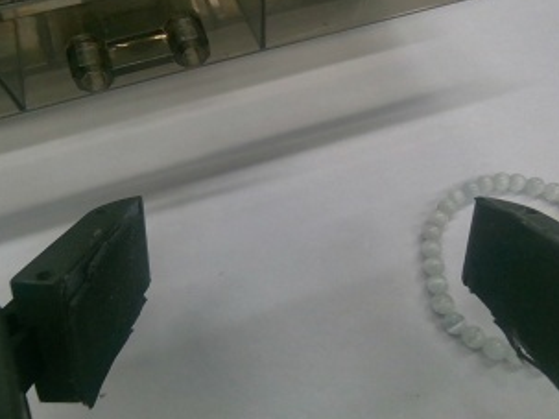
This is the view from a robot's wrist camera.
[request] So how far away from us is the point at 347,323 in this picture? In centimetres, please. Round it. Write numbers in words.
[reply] Eleven centimetres.
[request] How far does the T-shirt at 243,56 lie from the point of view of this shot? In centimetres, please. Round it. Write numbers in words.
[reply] Not in this picture.
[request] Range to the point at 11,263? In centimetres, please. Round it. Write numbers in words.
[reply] Twelve centimetres.
